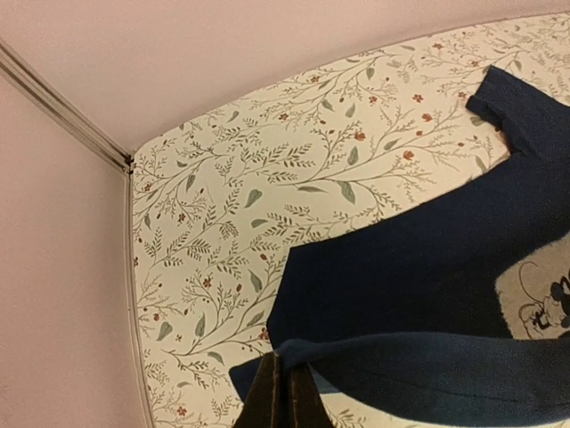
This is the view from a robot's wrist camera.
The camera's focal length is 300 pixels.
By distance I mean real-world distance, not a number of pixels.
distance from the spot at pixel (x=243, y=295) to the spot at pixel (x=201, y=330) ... 7.5 cm
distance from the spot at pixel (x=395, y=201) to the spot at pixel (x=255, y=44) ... 32.8 cm
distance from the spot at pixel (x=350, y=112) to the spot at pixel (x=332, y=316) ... 29.0 cm
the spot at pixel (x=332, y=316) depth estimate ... 32.5 cm
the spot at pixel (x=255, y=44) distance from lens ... 44.1 cm
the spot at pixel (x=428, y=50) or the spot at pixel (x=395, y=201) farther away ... the spot at pixel (x=428, y=50)
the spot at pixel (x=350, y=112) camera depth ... 43.3 cm
